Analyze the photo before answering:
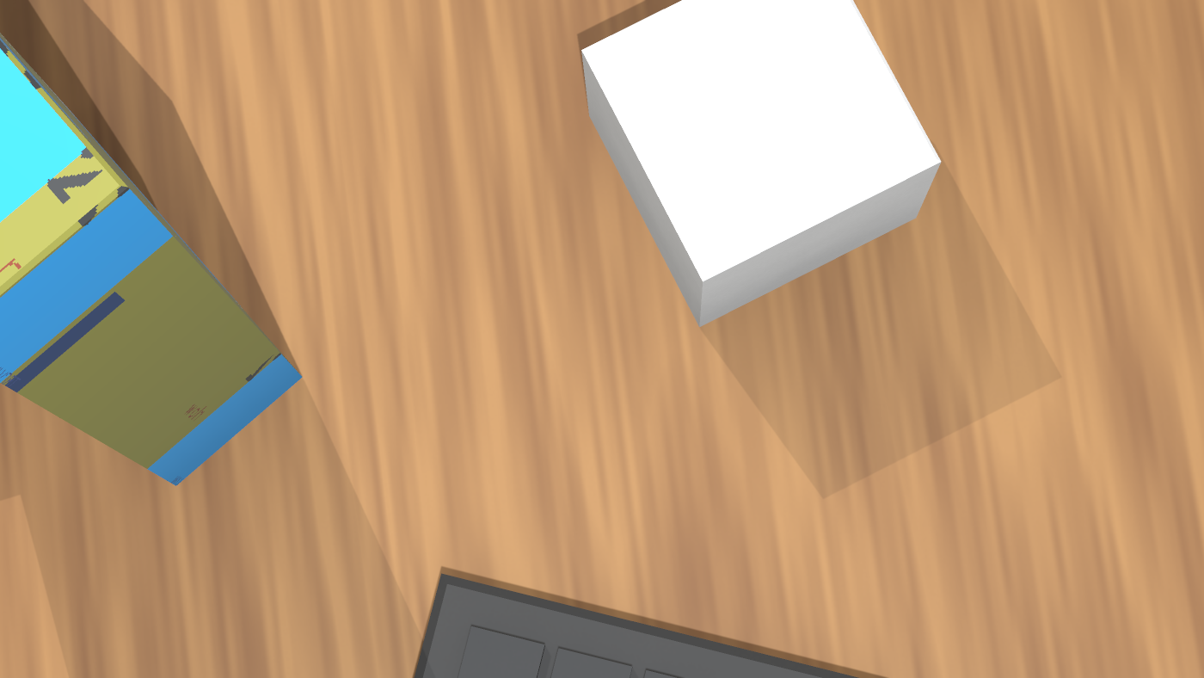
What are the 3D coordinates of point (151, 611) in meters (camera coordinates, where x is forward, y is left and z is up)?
(0.553, 0.098, -0.059)

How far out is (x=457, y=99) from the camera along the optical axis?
571mm

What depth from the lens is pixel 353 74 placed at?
0.57 meters

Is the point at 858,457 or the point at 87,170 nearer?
the point at 87,170

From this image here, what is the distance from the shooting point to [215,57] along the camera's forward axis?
57.4 centimetres

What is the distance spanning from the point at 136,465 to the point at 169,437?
1.72 inches

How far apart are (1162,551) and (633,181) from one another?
14.0 centimetres

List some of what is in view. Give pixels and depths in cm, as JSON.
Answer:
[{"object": "cube", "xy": [757, 140], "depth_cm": 51.2}]

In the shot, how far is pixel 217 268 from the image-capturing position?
566mm

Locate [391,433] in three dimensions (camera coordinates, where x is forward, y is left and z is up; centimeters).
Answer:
(55.9, 4.6, -2.1)

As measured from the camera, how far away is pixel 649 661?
1.755 feet

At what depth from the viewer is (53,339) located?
412 millimetres

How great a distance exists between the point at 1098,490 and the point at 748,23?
0.427ft

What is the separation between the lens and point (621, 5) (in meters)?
0.57

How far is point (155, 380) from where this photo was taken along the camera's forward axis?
476 mm

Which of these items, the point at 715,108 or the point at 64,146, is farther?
the point at 715,108

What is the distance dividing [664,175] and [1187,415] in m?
0.13
